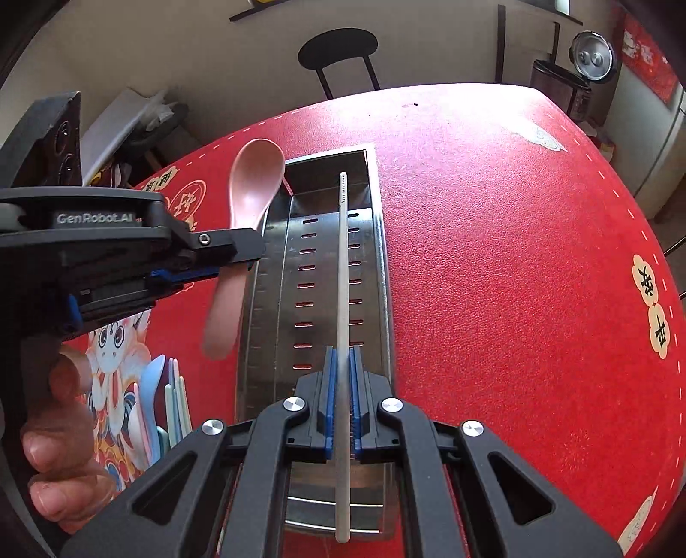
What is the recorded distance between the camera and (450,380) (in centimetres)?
16.0

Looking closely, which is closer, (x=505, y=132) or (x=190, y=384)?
(x=190, y=384)

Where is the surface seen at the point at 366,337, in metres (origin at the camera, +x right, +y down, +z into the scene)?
(0.018, 0.036, 0.183)

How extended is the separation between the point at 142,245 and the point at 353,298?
15.2cm

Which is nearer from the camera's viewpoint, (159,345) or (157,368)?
(157,368)

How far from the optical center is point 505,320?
16.6 cm

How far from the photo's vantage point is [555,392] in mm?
133

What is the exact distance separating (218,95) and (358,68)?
1.916 ft

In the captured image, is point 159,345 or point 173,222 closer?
point 173,222

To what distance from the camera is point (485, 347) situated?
6.39 inches

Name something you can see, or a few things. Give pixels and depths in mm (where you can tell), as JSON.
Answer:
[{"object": "white chopstick", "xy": [342, 257], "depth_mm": 149}, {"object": "pink spoon", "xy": [254, 184], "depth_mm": 162}, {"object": "black chair", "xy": [338, 47]}]

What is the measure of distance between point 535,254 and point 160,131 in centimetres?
108.6

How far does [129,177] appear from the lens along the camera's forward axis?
65.9 centimetres

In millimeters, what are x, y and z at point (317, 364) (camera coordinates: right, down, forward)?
(-17, 57, 183)

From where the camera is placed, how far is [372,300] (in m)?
0.19

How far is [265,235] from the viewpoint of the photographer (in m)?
0.20

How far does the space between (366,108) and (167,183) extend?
34.1cm

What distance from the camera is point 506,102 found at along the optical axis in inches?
10.43
